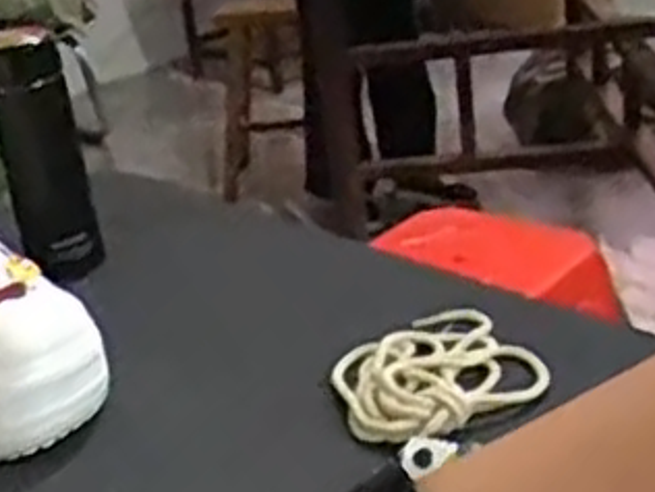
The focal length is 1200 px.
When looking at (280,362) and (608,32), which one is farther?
(608,32)

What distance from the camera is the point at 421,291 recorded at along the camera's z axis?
865 mm

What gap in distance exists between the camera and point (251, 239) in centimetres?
93.4

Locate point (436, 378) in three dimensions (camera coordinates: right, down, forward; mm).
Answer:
(65, 80, 719)

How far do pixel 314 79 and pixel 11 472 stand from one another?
2.043 metres

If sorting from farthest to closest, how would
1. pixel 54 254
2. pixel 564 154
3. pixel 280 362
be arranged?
pixel 564 154, pixel 54 254, pixel 280 362

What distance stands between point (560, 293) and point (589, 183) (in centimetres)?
141.3

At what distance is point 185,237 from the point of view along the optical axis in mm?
944

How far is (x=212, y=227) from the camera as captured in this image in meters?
0.952

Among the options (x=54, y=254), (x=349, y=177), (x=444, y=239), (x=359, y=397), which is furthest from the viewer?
(x=349, y=177)

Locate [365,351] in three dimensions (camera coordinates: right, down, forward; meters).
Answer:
(0.025, 0.068, 0.770)

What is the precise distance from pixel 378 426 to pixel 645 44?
6.691 feet

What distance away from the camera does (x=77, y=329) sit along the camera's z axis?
2.502 ft

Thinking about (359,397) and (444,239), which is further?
(444,239)

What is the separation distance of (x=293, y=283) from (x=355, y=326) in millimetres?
65

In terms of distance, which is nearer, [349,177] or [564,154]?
[349,177]

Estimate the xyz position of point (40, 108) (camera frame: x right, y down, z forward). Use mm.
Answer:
(-221, -106, 924)

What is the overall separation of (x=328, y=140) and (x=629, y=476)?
2.407m

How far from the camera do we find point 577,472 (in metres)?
0.287

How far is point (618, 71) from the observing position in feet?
8.929

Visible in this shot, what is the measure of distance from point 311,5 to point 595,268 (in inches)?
51.14

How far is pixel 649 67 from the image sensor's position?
254.6 cm

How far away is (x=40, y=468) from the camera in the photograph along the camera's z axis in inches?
28.40
